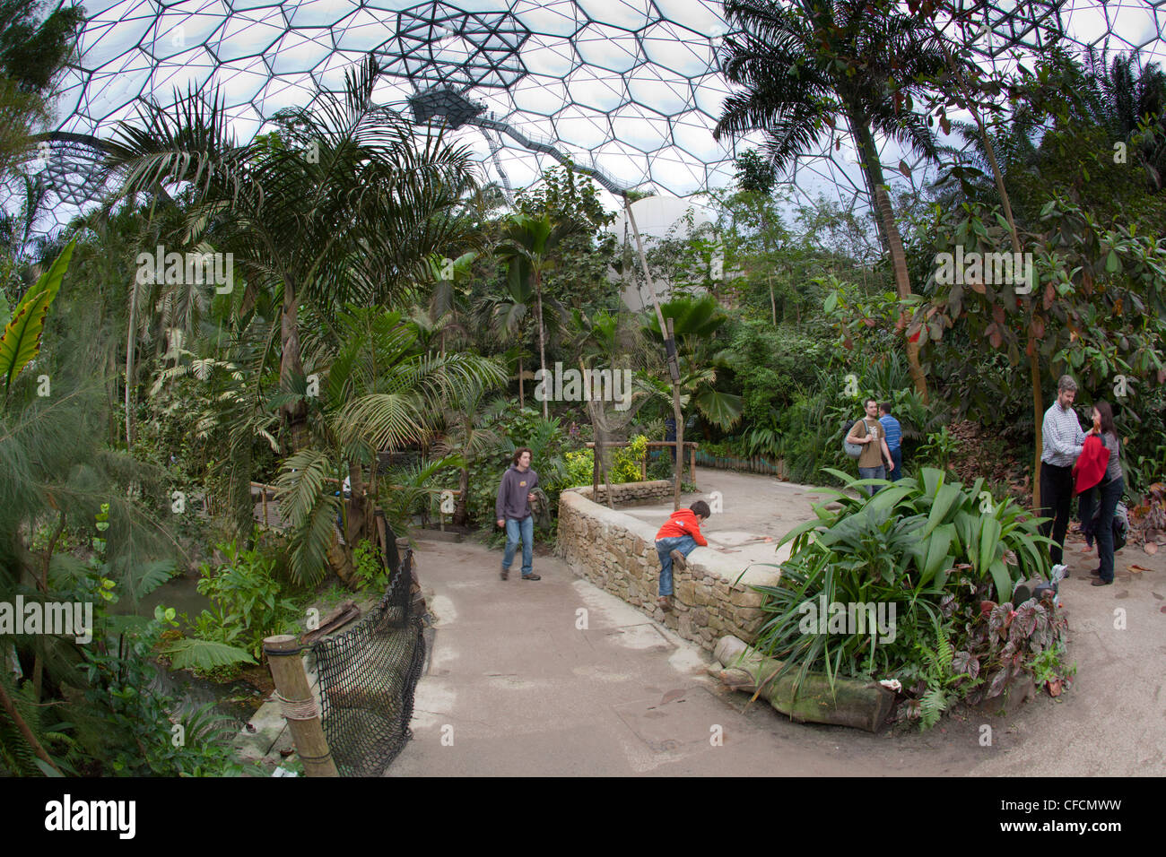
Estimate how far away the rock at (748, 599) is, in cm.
545.7
